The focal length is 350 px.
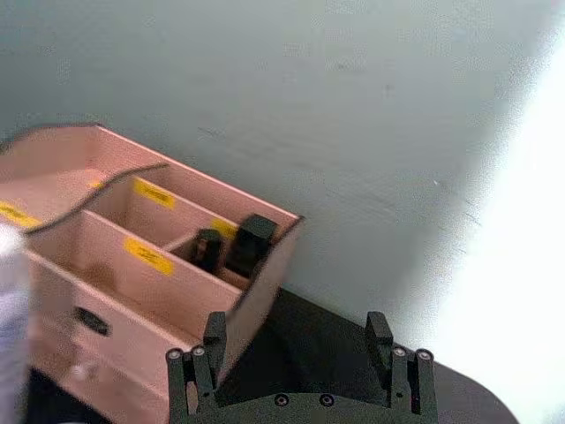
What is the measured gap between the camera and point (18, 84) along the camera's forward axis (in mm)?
534

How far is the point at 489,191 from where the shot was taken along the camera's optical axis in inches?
15.07

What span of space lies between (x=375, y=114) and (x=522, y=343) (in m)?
0.331

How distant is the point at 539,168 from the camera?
362 mm

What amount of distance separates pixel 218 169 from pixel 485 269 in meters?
0.356

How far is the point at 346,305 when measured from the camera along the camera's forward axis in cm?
47.4

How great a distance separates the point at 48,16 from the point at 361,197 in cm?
49.8

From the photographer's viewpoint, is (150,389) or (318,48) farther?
(318,48)

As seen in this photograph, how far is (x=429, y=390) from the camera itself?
0.395ft

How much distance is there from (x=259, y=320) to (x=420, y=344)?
9.31 inches

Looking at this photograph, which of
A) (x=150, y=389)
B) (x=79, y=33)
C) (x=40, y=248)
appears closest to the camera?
(x=150, y=389)

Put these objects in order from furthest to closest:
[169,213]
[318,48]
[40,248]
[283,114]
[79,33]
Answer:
[79,33], [283,114], [318,48], [169,213], [40,248]

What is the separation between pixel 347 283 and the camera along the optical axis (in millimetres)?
464

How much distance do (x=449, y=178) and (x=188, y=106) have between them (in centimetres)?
33.5

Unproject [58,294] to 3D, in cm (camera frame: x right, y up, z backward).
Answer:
(-16.0, -5.9, -24.8)

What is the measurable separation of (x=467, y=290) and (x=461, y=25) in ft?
0.971

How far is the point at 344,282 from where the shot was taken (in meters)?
0.464

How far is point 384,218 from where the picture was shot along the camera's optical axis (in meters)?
0.425

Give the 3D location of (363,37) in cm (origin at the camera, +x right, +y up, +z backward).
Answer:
(8.9, 18.8, -37.2)

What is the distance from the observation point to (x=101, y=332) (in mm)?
241

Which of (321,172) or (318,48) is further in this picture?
(321,172)

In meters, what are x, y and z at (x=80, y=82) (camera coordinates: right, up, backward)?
(-0.289, 0.187, -0.498)

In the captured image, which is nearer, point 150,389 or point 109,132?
point 150,389
